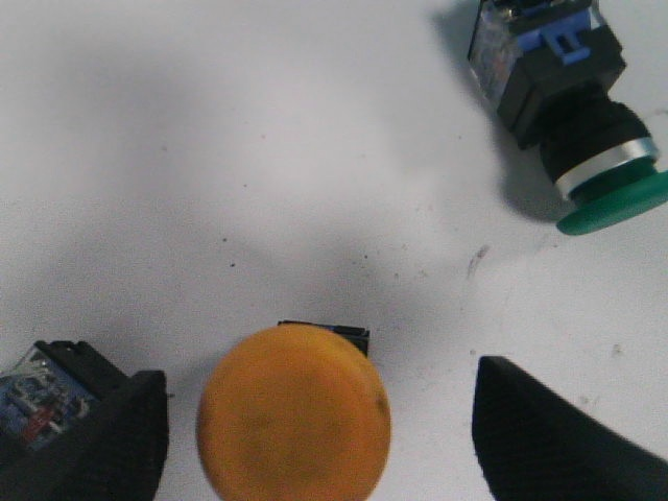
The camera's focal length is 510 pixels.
Distance of the point at 406,228 relative to the point at 649,425 in m? Round it. 0.10
What is the distance between the camera and the point at 416,323 in m? Round it. 0.18
Along the viewing direction, how far away is the point at 572,147 in m? Round it. 0.16
Compute the depth of the point at 127,243 in camera coordinates. In m, please. Round it. 0.18
The point at 127,243 is how far from the point at 481,145 in m? Round it. 0.13
How far back from the lens is the point at 389,392 in m? Round it. 0.17
distance from camera to the point at 649,425 in m? Round it. 0.17
